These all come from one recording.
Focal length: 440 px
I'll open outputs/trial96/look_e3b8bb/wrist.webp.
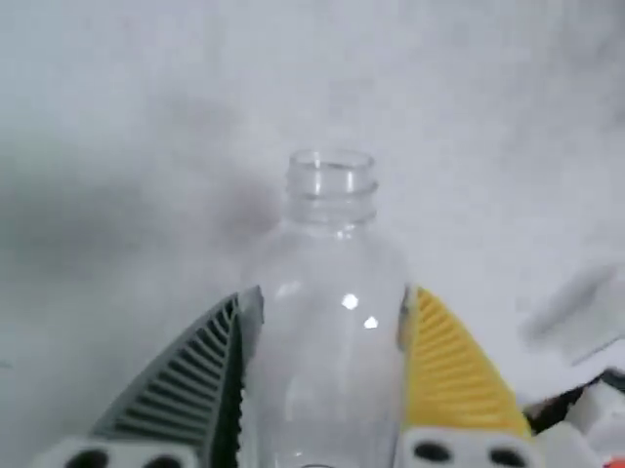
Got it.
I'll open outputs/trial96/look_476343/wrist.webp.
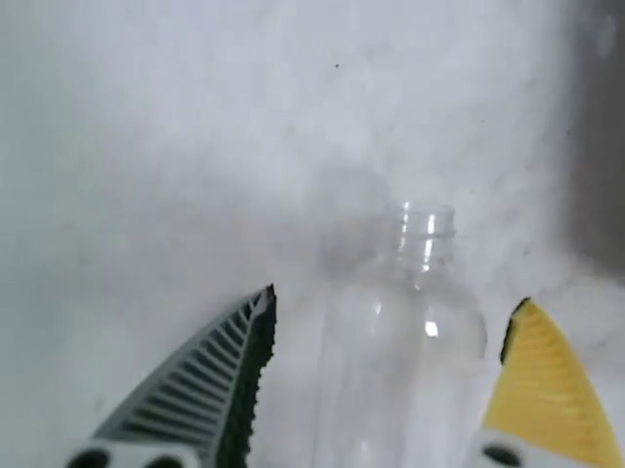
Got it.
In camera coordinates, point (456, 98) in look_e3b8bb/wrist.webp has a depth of 13.7 cm.
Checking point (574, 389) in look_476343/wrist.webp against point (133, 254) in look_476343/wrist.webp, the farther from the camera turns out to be point (133, 254) in look_476343/wrist.webp.
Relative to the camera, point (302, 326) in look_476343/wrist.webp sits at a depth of 14.0 cm.
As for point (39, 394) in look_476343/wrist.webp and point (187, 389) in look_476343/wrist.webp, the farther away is point (39, 394) in look_476343/wrist.webp.
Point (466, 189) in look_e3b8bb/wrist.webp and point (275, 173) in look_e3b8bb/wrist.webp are 6.8 cm apart.
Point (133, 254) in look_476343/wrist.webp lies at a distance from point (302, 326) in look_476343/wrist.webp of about 5.8 cm.
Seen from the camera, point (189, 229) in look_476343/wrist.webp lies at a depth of 13.7 cm.
